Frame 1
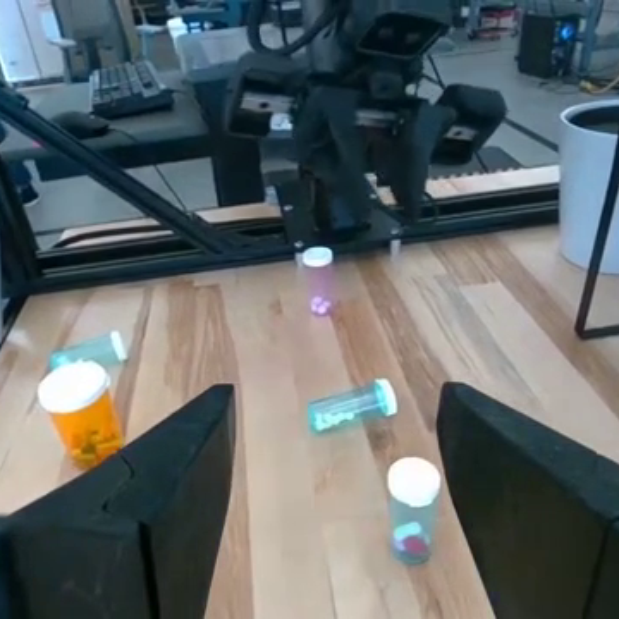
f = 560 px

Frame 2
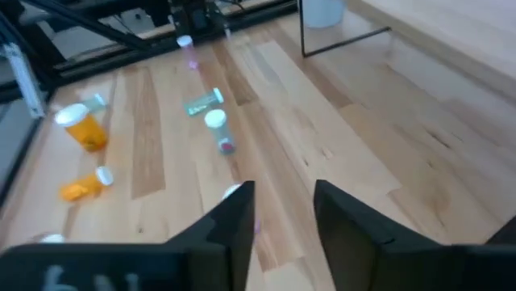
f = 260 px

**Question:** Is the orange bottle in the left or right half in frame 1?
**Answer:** left

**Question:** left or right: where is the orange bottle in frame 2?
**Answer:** left

